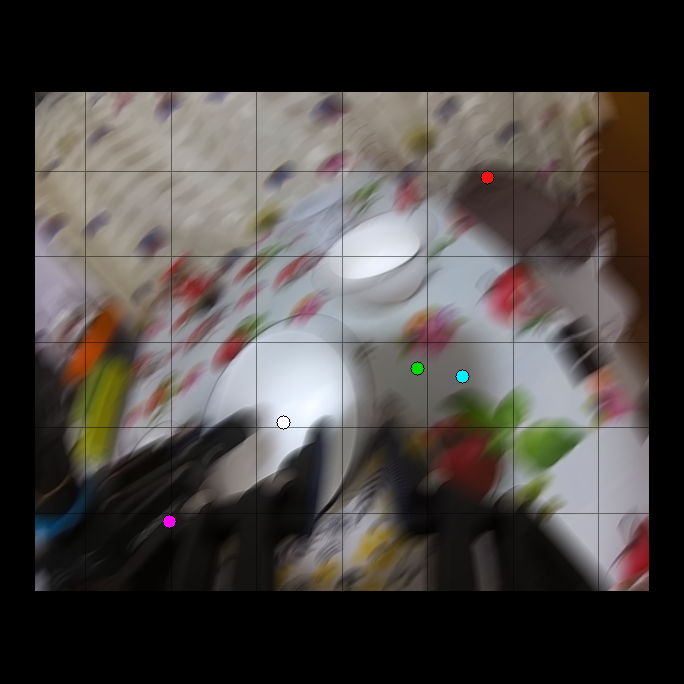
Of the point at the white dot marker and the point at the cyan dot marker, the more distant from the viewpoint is the point at the cyan dot marker.
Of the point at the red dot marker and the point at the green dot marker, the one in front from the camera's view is the point at the green dot marker.
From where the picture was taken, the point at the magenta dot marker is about 5 centimetres away.
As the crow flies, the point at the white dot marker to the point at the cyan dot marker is 14 centimetres.
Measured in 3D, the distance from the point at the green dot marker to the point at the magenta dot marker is 21 centimetres.
